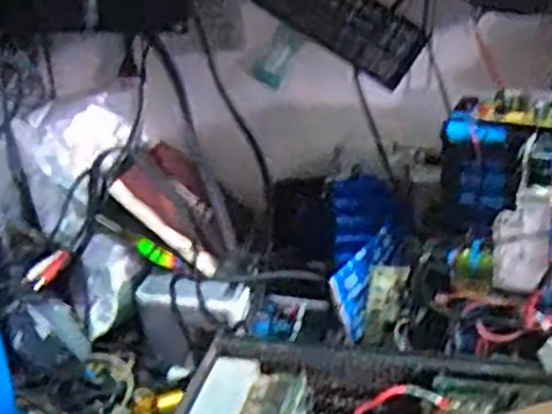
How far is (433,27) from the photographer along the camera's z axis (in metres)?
0.77

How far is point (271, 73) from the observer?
84.4cm

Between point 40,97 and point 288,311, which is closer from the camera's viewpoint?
point 288,311

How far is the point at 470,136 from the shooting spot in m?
0.63

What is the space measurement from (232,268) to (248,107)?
17.1 centimetres

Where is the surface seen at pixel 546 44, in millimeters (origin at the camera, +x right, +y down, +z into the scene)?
(257, -155, 762)

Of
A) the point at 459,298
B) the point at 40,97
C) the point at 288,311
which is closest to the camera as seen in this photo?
the point at 459,298

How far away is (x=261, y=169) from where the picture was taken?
849mm

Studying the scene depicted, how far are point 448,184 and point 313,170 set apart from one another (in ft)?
0.71

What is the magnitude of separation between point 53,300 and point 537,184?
48.0cm

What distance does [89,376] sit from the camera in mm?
800

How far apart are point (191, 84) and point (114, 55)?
0.496ft

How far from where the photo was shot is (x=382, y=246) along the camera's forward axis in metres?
0.76

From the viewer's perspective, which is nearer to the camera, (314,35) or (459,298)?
(459,298)

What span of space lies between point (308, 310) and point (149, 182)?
0.21 meters

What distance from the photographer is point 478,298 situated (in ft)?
2.06

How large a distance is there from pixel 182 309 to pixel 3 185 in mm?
244

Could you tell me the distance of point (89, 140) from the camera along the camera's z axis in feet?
2.85

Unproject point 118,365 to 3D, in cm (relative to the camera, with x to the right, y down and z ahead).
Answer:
(-16.3, 16.3, 82.2)

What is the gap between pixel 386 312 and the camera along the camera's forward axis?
697mm

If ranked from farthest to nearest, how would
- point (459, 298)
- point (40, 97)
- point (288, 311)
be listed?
point (40, 97) > point (288, 311) > point (459, 298)

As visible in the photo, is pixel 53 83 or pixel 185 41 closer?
pixel 185 41

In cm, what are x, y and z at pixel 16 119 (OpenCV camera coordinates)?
(-26.8, -9.1, 82.4)
